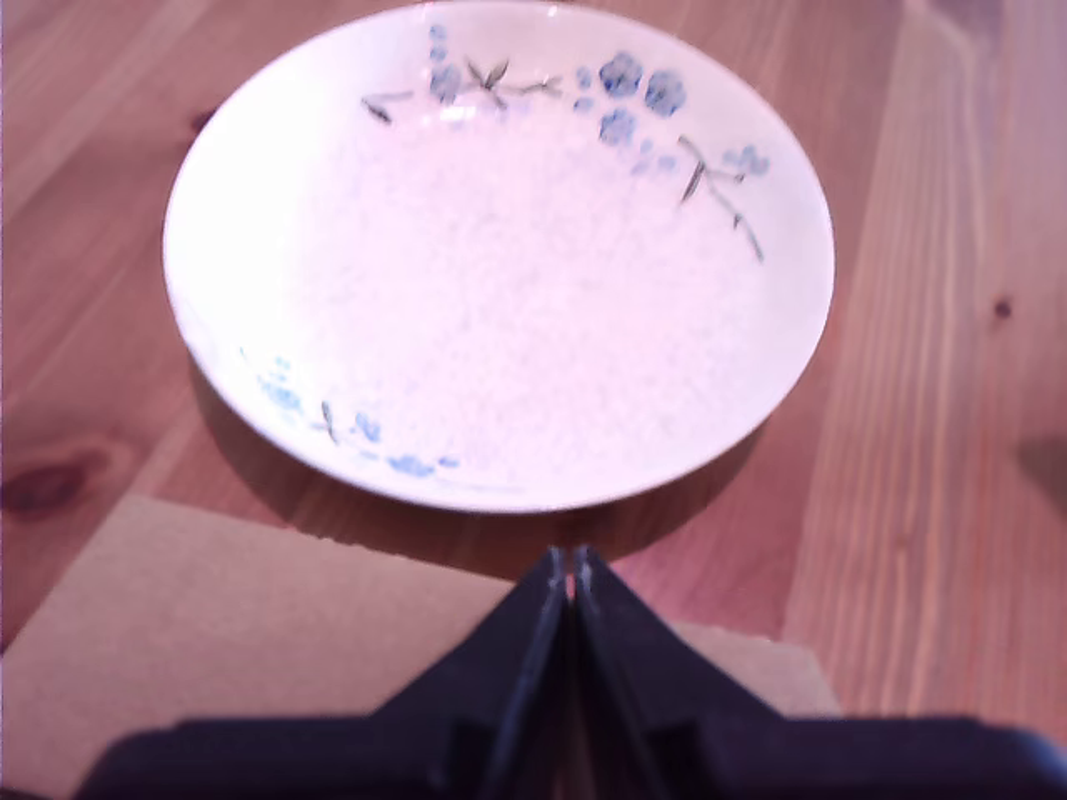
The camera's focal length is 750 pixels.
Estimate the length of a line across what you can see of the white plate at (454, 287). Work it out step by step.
Actual size: about 19.1 cm
Edge pixels: (165, 256), (832, 256)
Size in pixels = 832 - 165 = 667 px
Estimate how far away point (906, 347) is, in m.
0.254
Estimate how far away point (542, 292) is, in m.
0.250
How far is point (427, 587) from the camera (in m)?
0.123
